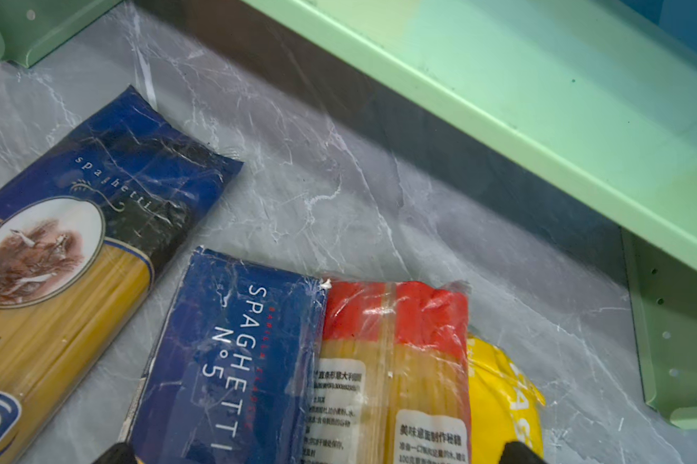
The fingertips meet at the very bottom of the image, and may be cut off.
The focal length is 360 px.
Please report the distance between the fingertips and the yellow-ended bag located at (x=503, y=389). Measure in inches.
5.9
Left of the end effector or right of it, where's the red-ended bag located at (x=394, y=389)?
right
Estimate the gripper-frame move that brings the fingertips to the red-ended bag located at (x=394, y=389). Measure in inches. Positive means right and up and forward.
[1.4, -1.6, 2.4]
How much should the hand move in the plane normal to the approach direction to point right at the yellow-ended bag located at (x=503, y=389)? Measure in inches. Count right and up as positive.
[4.1, -2.6]
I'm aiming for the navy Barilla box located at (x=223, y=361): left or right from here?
left
